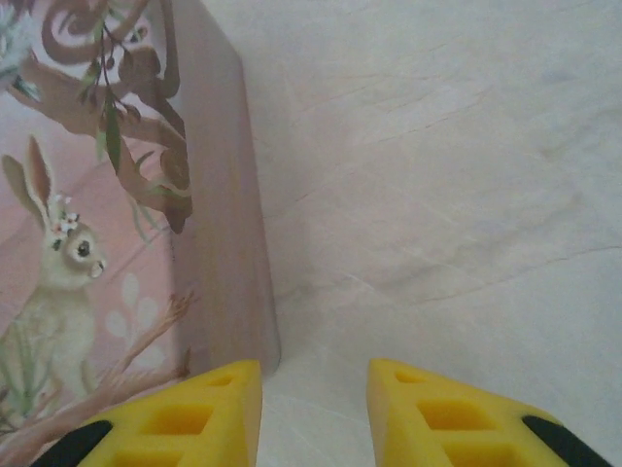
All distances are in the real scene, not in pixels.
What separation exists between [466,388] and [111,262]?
0.307 ft

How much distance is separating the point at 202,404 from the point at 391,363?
4.1cm

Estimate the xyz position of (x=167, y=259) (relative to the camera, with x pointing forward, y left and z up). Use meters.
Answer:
(0.102, 0.037, -0.007)

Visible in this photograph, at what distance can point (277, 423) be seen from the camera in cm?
17.4

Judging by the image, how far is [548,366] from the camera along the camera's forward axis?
15.0cm

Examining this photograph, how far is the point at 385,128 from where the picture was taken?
17.9cm

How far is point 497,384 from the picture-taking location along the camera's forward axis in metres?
0.154

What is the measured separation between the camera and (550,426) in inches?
2.38

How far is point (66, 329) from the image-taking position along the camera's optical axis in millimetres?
106

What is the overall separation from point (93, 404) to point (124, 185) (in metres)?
0.060

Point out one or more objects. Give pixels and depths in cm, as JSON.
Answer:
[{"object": "tin wall", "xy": [219, 224], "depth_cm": 13.6}]

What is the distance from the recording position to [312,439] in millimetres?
170

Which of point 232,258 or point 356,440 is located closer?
point 232,258

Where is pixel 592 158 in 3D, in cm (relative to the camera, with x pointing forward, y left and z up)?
(15.6, -11.8, 3.2)

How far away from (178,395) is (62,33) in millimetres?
120

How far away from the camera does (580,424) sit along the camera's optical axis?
145mm

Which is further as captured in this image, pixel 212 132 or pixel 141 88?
pixel 212 132

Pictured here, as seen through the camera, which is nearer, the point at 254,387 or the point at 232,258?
the point at 254,387
